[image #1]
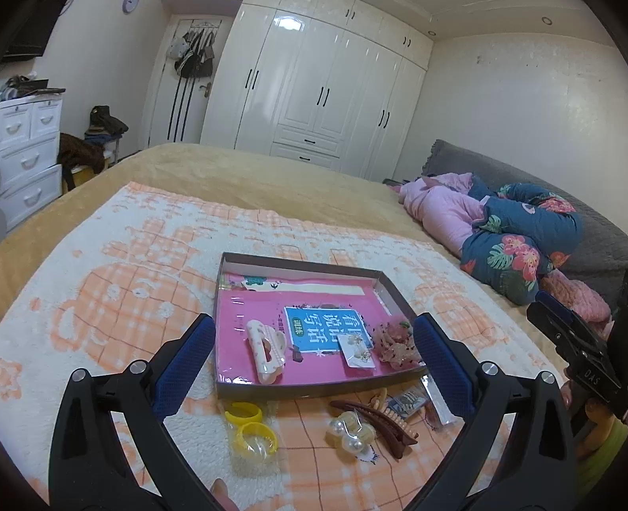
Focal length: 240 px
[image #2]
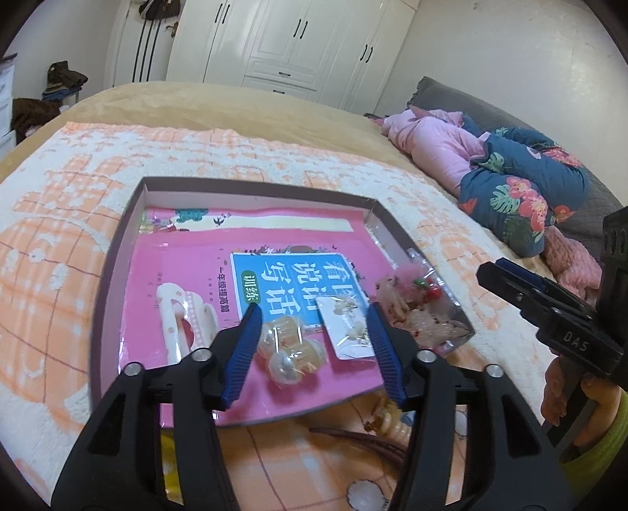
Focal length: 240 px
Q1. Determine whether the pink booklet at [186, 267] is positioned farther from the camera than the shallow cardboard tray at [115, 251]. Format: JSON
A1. {"estimate": true}

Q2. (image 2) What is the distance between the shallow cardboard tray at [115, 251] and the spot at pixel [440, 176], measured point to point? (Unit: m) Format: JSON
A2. {"estimate_m": 0.897}

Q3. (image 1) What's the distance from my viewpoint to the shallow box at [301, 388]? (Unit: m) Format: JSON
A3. {"estimate_m": 0.213}

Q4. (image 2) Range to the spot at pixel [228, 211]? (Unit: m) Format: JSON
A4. {"estimate_m": 0.259}

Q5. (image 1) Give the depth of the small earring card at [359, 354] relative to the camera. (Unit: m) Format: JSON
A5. {"estimate_m": 0.295}

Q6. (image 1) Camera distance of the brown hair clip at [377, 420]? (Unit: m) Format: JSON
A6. {"estimate_m": 0.204}

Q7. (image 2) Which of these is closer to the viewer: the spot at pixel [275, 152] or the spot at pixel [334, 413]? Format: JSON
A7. {"estimate": "spot at pixel [334, 413]"}

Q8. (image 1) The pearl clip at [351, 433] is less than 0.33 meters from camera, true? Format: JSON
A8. {"estimate": true}

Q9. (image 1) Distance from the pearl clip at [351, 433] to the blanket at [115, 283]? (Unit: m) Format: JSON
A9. {"estimate_m": 0.353}

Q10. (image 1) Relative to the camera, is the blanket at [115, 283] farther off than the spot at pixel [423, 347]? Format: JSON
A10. {"estimate": true}

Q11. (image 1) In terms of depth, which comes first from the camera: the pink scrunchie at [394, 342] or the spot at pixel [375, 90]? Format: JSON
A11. {"estimate": "pink scrunchie at [394, 342]"}

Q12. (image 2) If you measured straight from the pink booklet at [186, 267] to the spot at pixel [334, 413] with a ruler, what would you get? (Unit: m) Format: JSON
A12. {"estimate_m": 0.163}

